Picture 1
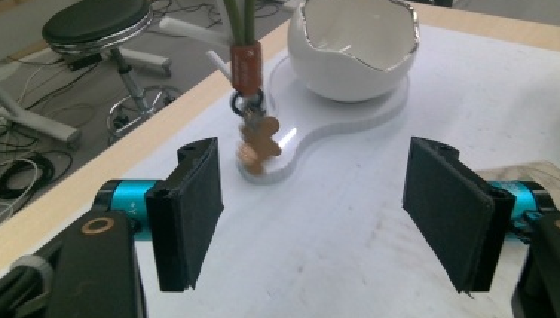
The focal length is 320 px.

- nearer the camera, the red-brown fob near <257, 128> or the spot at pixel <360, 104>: The red-brown fob near <257, 128>.
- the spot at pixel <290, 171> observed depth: 31.2cm.
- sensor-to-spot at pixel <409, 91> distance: 38.0cm.
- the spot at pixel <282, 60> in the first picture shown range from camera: 43.5cm.
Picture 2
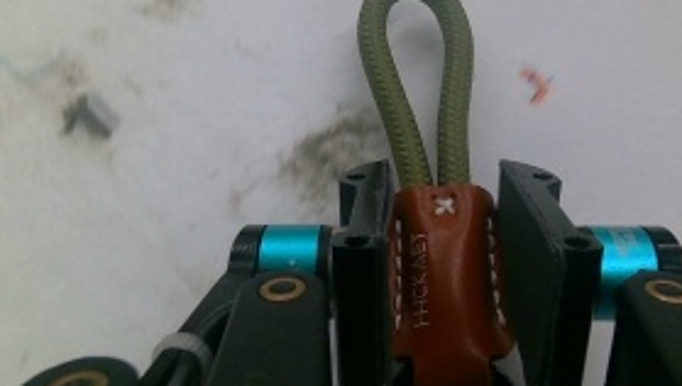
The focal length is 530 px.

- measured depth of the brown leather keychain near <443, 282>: 8.8cm.
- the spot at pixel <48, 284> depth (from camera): 12.1cm.
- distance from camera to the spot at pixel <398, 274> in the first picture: 23.7cm.
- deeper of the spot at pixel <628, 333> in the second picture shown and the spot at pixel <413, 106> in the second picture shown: The spot at pixel <413, 106> in the second picture shown.
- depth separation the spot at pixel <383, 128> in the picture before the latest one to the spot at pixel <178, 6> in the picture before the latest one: 184.0cm.
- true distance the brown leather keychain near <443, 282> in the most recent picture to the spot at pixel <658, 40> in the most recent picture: 10.2cm.
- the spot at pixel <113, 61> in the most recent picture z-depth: 15.0cm.
